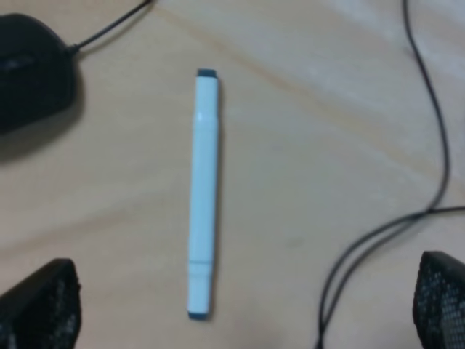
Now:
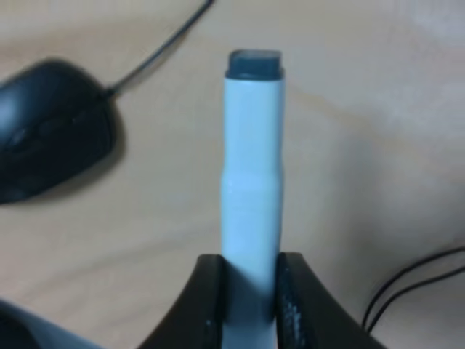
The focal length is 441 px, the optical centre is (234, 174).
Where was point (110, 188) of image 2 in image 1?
[62, 151]
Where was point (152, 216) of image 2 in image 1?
[103, 183]
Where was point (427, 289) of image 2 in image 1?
[376, 270]
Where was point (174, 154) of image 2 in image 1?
[131, 116]
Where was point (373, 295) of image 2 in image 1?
[324, 278]
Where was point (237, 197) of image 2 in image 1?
moved
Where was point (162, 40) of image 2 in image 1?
[130, 8]
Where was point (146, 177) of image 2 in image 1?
[101, 139]
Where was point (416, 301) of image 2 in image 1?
[366, 284]
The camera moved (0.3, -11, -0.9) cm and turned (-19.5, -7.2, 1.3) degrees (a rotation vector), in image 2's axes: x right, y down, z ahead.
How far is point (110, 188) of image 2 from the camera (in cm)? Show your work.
Match in image 1: (62, 151)
Lens distortion: small
Without the rotation = (62, 151) rotated by (19.5, 7.2, -1.3) degrees = (111, -1)
Disparity in y = -1 - 188 = -189 px
Pixels from centre = -1 - 174 = -175 px
Depth = (focal length * move down - pixels from centre * move ahead) / disparity = (441 * (-11) - (-175) * (-0.9)) / (-189) = (-4851 - 157.5) / (-189) = -5008.5 / (-189) = 26.5 cm
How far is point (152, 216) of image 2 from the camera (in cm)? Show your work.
Match in image 1: (103, 183)
Lens distortion: small
Without the rotation = (103, 183) rotated by (19.5, 7.2, -1.3) degrees = (155, 32)
Disparity in y = 32 - 216 = -184 px
Pixels from centre = 32 - 174 = -142 px
Depth = (focal length * move down - pixels from centre * move ahead) / disparity = (441 * (-11) - (-142) * (-0.9)) / (-184) = (-4851 - 127.8) / (-184) = -4978.8 / (-184) = 27.1 cm
